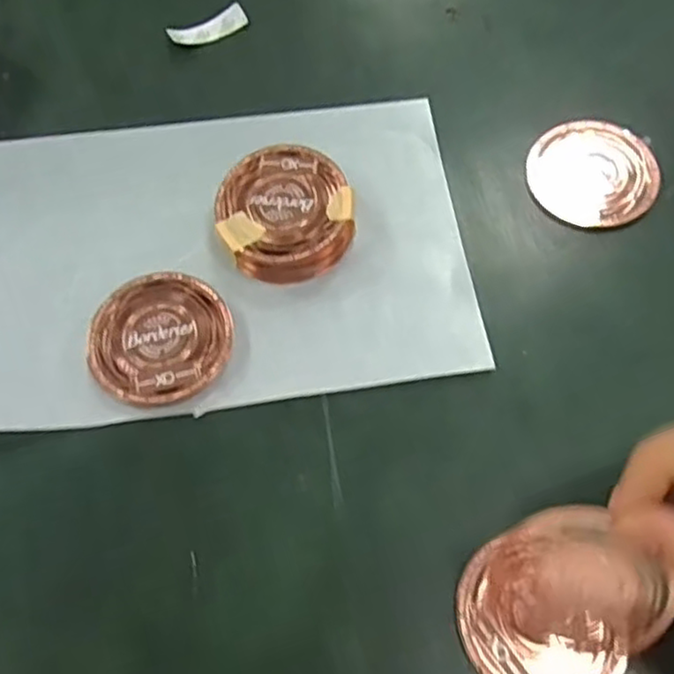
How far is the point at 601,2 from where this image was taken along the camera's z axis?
1.251 ft

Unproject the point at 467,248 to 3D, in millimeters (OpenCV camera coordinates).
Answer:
(61, -41, 328)

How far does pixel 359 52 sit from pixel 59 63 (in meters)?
0.161

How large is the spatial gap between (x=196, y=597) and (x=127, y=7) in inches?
12.51

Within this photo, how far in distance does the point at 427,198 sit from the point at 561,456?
13.5 cm

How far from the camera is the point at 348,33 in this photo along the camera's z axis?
0.381 m

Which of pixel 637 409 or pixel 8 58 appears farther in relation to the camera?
pixel 8 58

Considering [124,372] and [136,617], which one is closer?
[136,617]

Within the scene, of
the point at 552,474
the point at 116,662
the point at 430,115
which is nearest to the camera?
the point at 116,662

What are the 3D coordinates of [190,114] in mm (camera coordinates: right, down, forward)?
(-75, -114, 360)

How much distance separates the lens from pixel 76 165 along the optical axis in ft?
1.131

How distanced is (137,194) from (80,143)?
0.042m

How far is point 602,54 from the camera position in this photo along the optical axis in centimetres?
36.8

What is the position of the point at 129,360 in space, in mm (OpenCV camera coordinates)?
(-87, 10, 294)

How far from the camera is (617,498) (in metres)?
0.219

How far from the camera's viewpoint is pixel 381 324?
0.311 meters

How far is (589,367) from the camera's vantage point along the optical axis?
30.1cm

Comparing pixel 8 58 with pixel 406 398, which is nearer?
pixel 406 398

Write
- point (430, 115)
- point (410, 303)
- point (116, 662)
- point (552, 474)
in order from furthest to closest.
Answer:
point (430, 115), point (410, 303), point (552, 474), point (116, 662)

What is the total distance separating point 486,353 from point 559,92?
0.505ft

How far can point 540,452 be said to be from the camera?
28.7cm

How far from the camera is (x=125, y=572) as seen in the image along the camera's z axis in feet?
0.876

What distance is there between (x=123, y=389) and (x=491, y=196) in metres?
0.193
